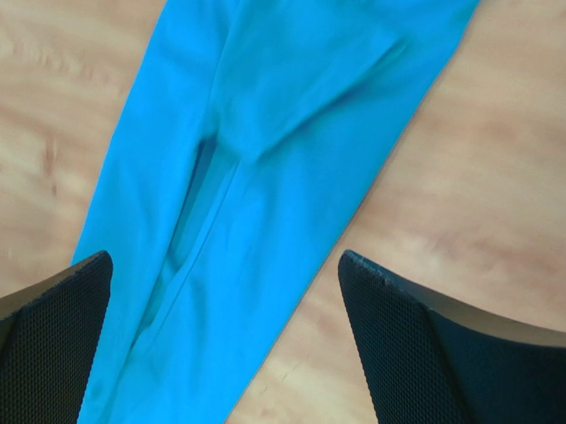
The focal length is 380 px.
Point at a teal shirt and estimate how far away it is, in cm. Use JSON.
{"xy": [282, 84], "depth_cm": 30.7}
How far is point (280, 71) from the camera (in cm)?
30.6
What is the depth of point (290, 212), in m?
0.31
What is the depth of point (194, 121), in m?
0.33
